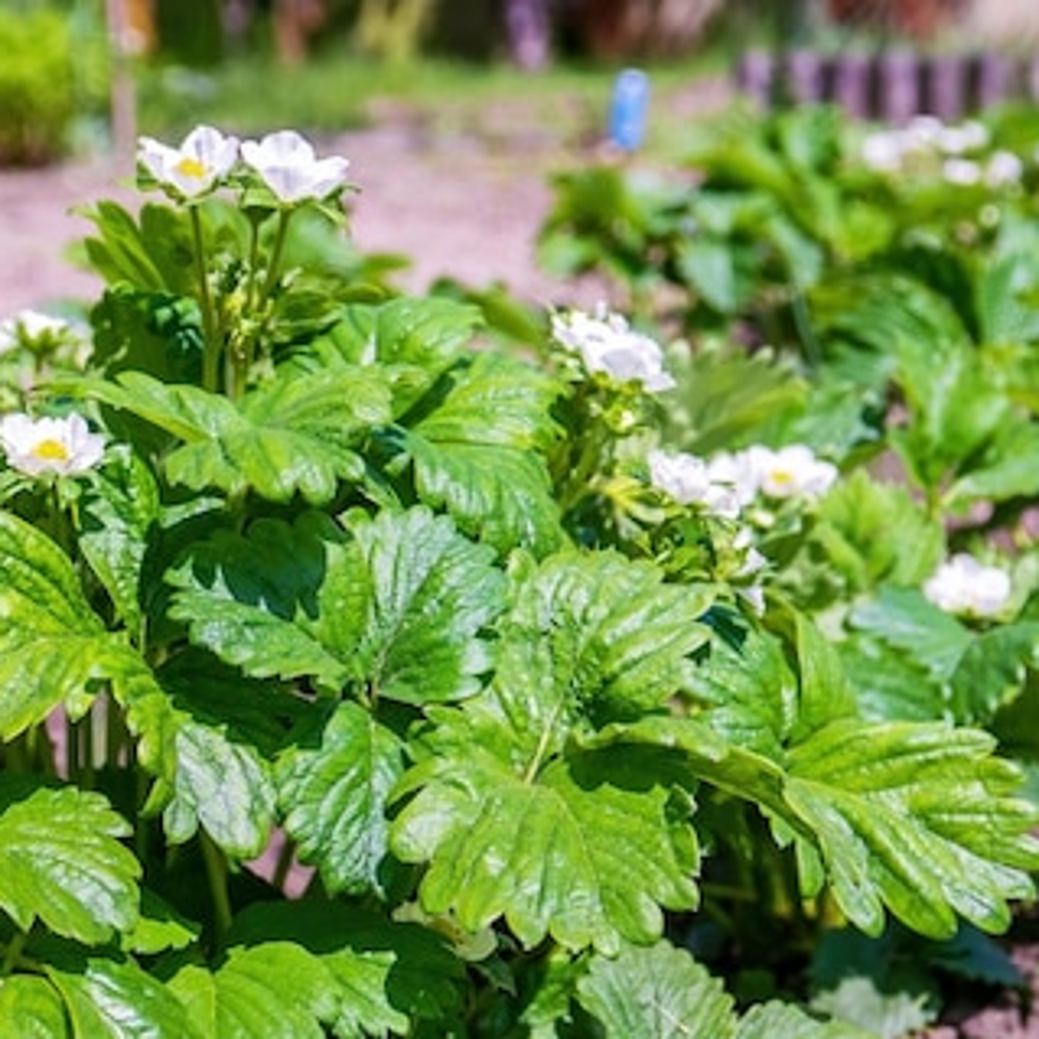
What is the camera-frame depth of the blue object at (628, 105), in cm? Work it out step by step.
Opposite edges: (634, 68), (623, 151)
Real size across the line of sight ≈ 21.6 cm
Size in the image = √((634 − 623)² + (151 − 68)²) = 84 px
Focal length ≈ 2050 px
Depth = focal length × real size ÷ size in the image = 2050 × 21.6 ÷ 84 = 527.1 cm
